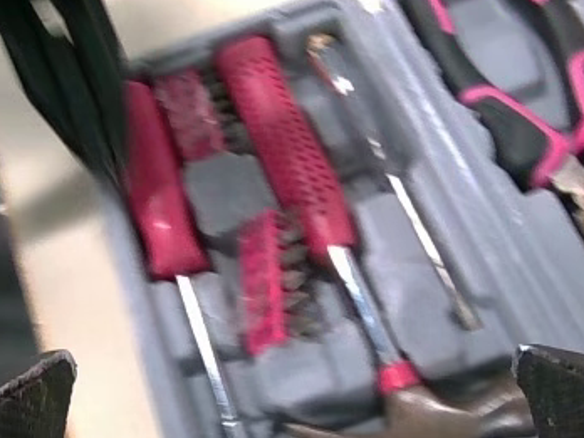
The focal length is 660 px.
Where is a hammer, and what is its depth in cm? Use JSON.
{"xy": [432, 435], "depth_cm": 18.9}
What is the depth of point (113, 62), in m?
0.215
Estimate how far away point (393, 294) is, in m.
0.212
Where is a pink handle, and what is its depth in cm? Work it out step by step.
Pixel: (153, 173)
Edge pixels: (126, 189), (179, 172)
Size in pixels = √((179 - 126)² + (189 - 172)²) = 56 px
Physical size ≈ 2.0 cm
Depth = focal length × physical size / size in pixels = 660 × 2.0 / 56 = 23.6 cm
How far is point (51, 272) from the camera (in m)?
0.253
